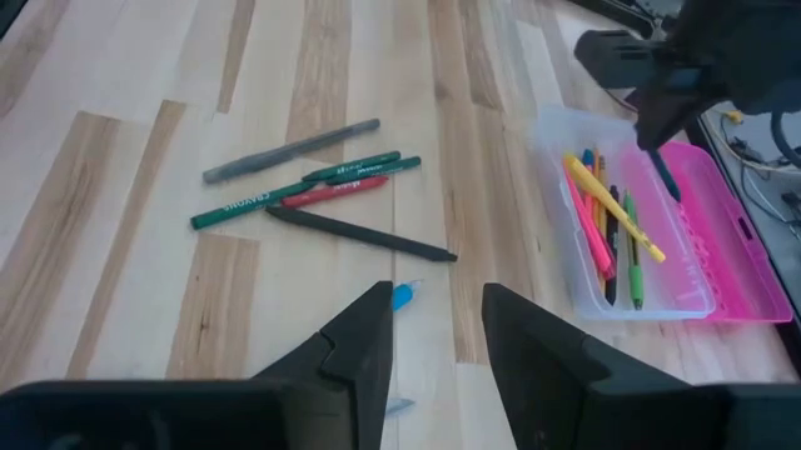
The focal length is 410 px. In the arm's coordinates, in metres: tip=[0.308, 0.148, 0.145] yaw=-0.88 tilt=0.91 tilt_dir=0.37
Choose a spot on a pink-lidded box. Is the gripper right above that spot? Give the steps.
Pink-lidded box: pixel (651, 238)
Going straight down, the gripper lands at: (318, 376)
Error right in the picture ≈ 0.319 m
Error up in the picture ≈ 0.145 m
Picture right, in the arm's axes = (cos(yaw), sin(yaw)) = (cos(-0.88), sin(-0.88)) = (0.637, -0.771)
Picture up, in the arm's axes = (-sin(yaw), cos(yaw)) = (0.771, 0.637)
Move = error right × picture right + error up × picture up = 0.319 × (0.637, -0.771) + 0.145 × (0.771, 0.637) = (0.315, -0.154) m
Target = tip + move = (0.308, 0.148) + (0.315, -0.154) = (0.623, -0.006) m
Distance to move = √(0.315² + (-0.154)²) = 0.351 m
Lined up (within 0.02 m)? 0.351 ≥ 0.02, so no
